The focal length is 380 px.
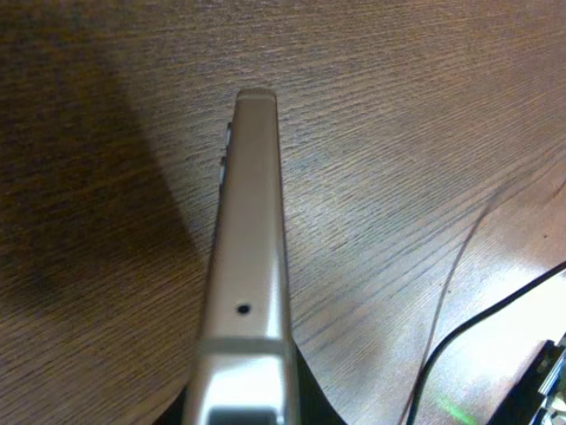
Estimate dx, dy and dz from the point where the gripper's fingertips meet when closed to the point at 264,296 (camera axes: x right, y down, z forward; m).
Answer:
(0.004, -0.022, -0.039)

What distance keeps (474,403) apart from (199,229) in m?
0.38

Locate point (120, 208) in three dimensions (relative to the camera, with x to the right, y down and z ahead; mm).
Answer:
(-40, -1, 92)

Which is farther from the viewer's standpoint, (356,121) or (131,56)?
(356,121)

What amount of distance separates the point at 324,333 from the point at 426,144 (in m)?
0.10

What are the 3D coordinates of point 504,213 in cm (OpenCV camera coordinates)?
(15.3, 0.0, 27.4)

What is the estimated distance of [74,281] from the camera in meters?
0.09

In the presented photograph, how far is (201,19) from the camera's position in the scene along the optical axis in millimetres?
93

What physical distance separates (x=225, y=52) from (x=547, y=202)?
0.34m

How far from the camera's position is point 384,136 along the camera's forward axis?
15.6 cm

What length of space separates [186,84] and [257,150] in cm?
3.8

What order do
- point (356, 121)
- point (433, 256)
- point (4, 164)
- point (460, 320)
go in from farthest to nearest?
point (460, 320)
point (433, 256)
point (356, 121)
point (4, 164)

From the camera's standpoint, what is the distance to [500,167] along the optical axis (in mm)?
245

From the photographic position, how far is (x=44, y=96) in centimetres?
7.5

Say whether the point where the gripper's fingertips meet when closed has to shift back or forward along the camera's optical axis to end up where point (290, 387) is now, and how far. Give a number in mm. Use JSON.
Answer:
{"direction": "back", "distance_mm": 43}

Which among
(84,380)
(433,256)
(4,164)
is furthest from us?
(433,256)

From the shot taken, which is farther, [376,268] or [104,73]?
[376,268]

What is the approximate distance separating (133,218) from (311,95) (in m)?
0.07

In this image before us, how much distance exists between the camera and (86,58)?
0.08 m

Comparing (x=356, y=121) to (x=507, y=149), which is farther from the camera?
(x=507, y=149)

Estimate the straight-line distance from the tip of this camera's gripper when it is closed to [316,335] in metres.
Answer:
0.07

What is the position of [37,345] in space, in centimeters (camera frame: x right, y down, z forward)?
(-5.9, 3.2, 8.7)

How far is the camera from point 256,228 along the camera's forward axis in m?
0.06

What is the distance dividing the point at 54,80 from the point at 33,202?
26 millimetres

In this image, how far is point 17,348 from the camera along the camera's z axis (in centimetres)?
8.4

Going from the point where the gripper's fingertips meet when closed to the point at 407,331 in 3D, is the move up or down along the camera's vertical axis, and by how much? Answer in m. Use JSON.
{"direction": "down", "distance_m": 0.034}

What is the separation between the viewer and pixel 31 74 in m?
0.07
